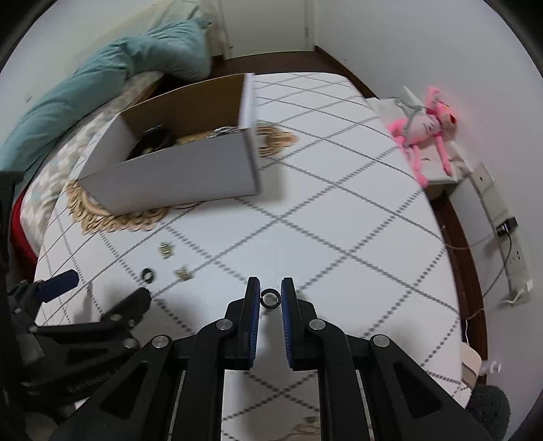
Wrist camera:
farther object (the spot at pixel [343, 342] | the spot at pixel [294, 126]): The spot at pixel [294, 126].
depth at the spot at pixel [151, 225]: 18.3cm.
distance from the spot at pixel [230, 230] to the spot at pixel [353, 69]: 153.0cm.
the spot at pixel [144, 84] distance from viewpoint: 53.0cm.
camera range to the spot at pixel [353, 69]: 103.5cm.
